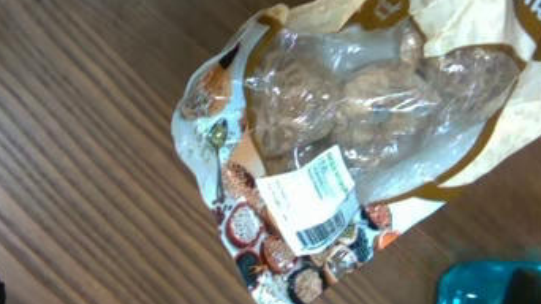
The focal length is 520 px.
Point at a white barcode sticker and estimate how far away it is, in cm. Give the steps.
Position in the image: (307, 193)
Endpoints: (276, 221), (353, 186)
Apparent size = sqrt((353 - 276)^2 + (221 - 186)^2) = 85 px
Actual size ≈ 3.7 cm
Distance from the camera = focal length * actual size / apparent size = 520 * 3.7 / 85 = 22.6 cm
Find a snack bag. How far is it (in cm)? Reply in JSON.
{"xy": [375, 91], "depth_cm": 20.9}
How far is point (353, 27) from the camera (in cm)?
22.3
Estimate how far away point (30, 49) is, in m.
0.23
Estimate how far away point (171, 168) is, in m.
0.24
